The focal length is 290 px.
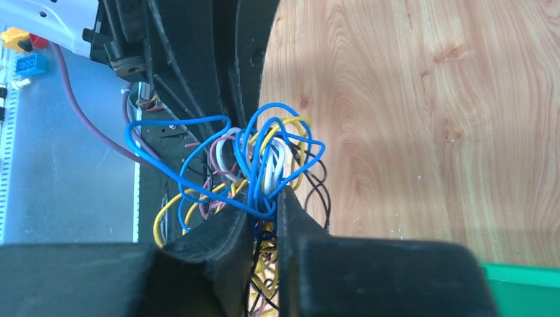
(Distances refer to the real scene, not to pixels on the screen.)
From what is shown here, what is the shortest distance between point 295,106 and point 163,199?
235 millimetres

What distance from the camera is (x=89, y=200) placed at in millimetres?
484

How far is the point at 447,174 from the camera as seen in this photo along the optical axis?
0.306 m

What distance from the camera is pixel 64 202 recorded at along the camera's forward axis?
0.505 m

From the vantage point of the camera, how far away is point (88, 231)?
18.65 inches

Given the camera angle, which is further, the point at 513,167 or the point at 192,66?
the point at 513,167

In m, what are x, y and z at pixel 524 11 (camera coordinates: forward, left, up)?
(0.302, -0.252, 0.152)

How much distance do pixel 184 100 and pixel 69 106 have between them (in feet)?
1.707

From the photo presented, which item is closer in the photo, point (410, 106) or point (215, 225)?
point (215, 225)

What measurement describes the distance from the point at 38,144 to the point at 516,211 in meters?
0.758

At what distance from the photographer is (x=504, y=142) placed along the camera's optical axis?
292 millimetres

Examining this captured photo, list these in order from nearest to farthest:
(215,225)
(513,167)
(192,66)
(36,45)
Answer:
(215,225) → (192,66) → (513,167) → (36,45)

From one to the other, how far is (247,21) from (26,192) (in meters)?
0.654

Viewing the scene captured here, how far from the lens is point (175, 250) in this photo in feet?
0.233

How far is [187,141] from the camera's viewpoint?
0.430 m

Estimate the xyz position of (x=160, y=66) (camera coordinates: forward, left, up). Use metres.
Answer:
(0.143, 0.059, 0.046)

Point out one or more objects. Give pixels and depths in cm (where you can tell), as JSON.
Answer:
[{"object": "cables", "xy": [251, 159]}, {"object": "table", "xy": [431, 118], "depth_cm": 31.9}]

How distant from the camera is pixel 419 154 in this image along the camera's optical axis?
1.046 feet
